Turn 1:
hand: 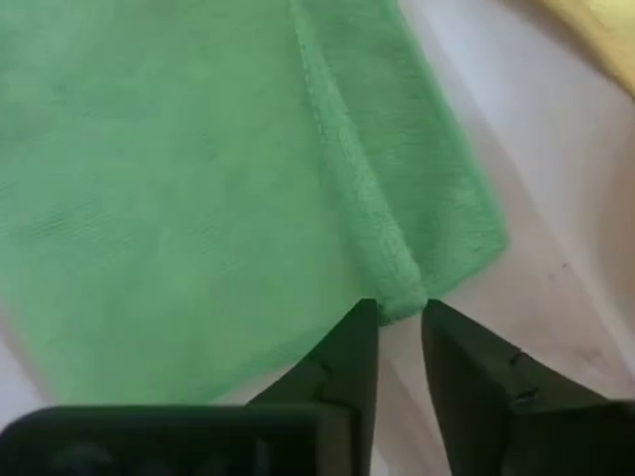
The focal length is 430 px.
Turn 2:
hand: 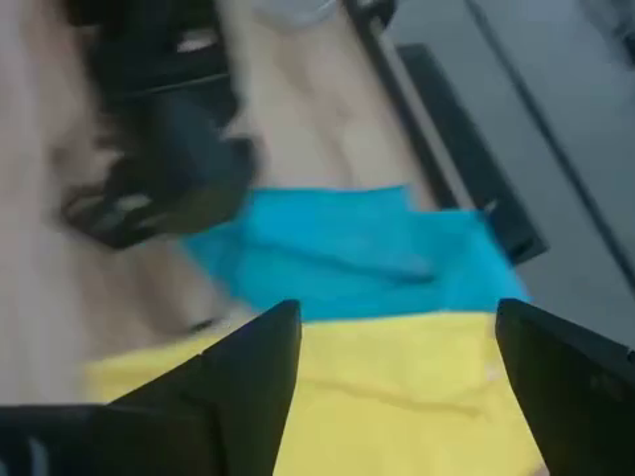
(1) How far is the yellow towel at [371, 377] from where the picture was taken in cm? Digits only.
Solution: 42
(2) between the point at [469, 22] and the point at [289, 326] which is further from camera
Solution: point at [469, 22]
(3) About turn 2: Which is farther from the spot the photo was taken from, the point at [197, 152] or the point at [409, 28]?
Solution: point at [409, 28]
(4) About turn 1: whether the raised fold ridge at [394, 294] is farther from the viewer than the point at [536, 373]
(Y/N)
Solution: Y.
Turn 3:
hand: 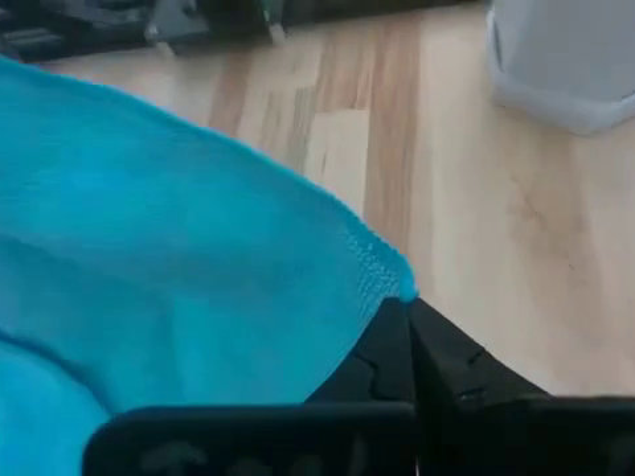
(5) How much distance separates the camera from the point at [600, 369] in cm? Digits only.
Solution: 19
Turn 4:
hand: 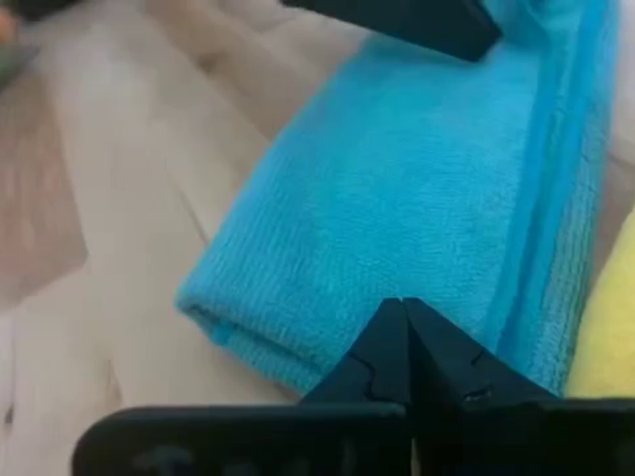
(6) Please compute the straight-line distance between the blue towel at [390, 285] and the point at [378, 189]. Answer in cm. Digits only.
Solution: 3
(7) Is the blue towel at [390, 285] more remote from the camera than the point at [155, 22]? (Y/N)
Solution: N.
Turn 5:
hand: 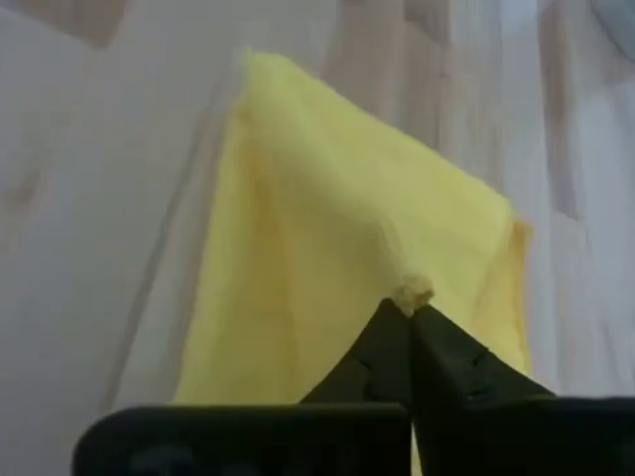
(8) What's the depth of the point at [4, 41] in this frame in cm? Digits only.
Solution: 16
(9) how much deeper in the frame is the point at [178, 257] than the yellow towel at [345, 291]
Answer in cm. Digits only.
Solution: 3
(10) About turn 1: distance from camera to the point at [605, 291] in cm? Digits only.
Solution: 13
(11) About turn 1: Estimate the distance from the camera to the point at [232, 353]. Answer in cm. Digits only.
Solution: 15
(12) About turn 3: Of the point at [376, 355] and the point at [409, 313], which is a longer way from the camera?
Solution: point at [409, 313]
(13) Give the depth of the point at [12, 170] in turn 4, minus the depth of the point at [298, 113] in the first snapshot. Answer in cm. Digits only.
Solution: 9
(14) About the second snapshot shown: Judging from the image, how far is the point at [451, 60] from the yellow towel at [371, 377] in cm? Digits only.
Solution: 192
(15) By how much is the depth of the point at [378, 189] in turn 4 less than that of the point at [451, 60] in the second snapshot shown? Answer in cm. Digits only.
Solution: 183
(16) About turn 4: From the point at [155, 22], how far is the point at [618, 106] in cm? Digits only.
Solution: 30
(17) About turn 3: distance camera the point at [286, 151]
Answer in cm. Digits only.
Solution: 31
